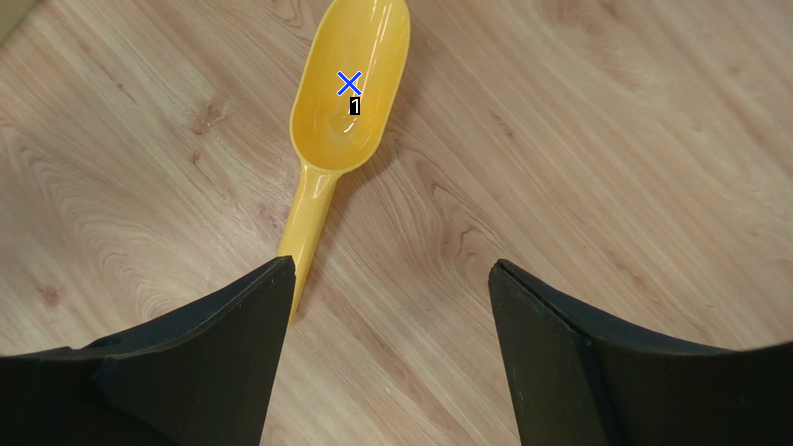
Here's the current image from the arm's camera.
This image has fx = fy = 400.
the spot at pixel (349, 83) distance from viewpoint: 259 mm
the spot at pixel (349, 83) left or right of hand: left
